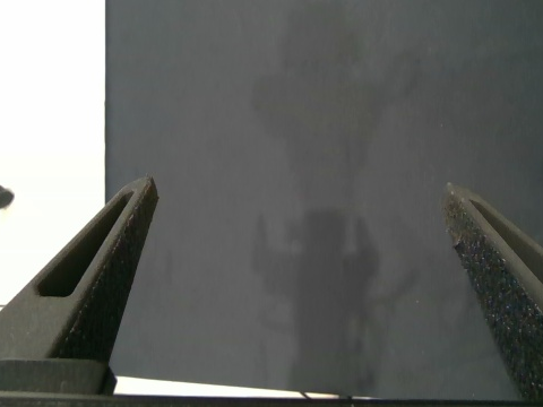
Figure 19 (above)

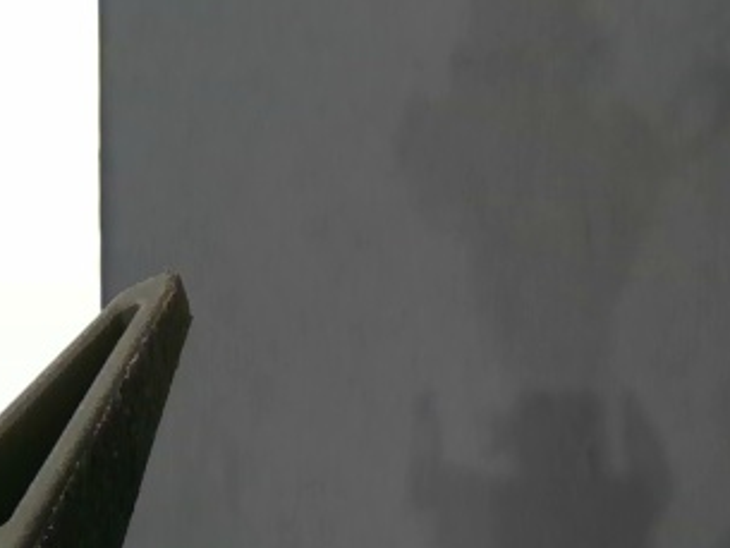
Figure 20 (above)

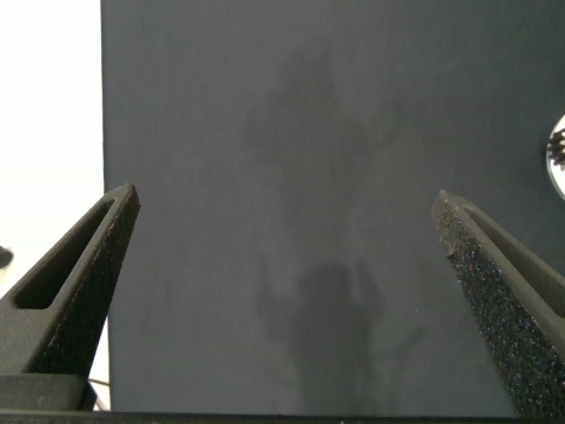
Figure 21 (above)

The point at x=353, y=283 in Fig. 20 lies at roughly 44.6 cm from the camera.
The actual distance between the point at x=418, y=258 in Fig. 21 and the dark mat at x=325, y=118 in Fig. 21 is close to 18.9 cm.
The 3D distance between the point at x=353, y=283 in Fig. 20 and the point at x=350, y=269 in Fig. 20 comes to 0.8 cm.
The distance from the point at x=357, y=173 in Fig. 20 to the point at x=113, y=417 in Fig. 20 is 36.6 cm.
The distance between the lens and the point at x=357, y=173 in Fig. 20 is 45.2 cm.
